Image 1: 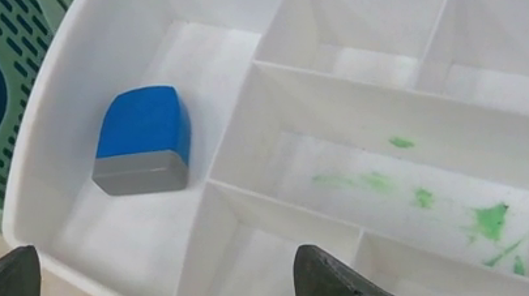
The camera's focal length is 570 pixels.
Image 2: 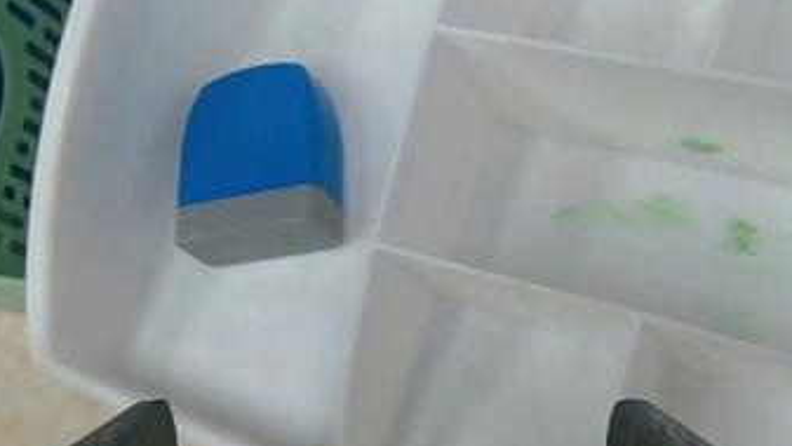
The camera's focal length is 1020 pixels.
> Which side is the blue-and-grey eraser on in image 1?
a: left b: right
a
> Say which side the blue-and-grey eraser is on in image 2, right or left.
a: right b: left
b
